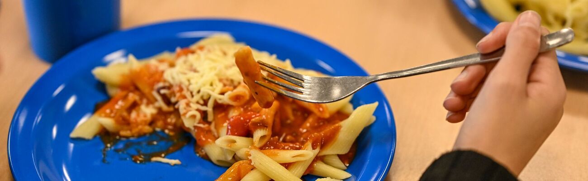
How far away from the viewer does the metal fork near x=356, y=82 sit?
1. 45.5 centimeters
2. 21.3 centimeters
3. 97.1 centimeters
1
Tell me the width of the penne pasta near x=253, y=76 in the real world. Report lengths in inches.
0.4 inches
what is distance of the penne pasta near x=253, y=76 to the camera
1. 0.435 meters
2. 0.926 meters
1
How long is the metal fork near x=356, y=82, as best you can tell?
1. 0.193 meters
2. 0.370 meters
1
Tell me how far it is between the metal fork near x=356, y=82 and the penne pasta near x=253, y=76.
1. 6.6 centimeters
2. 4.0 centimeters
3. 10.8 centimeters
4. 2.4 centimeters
1
